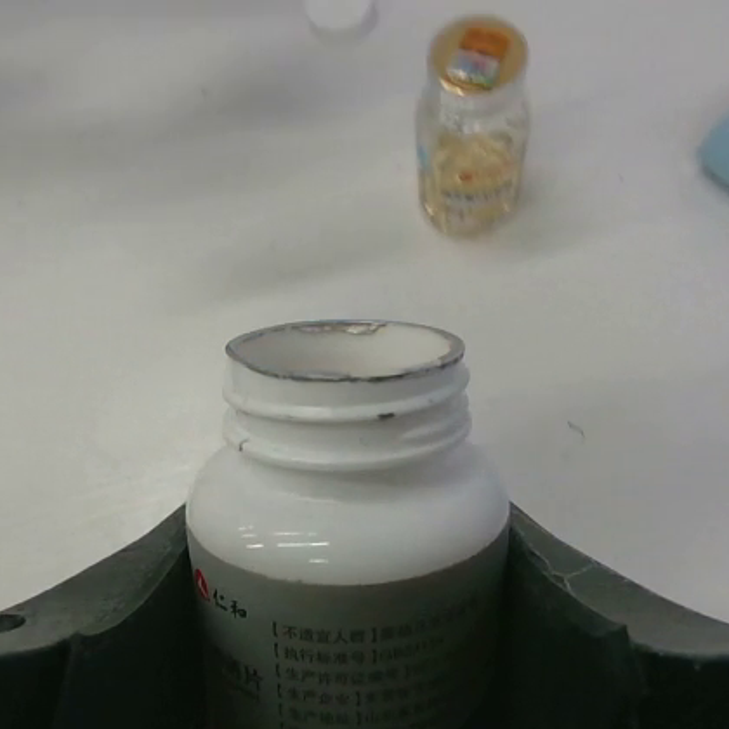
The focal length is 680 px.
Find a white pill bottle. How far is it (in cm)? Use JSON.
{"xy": [348, 516], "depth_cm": 8.6}
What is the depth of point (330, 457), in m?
0.08
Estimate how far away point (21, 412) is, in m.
0.34
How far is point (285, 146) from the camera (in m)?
0.37
